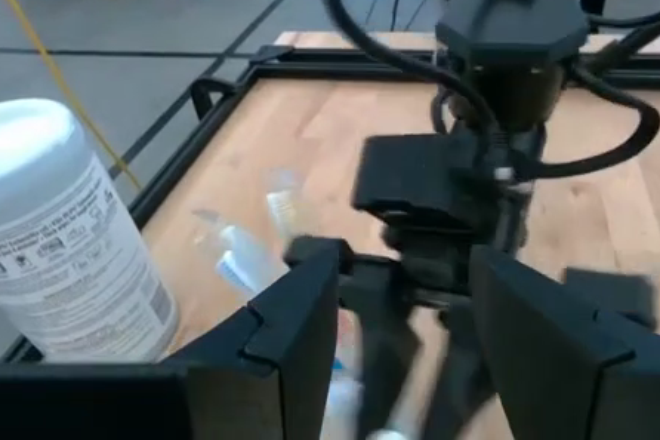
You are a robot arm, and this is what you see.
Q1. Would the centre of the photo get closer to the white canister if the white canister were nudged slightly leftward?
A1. no

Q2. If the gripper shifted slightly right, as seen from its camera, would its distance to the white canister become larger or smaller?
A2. larger

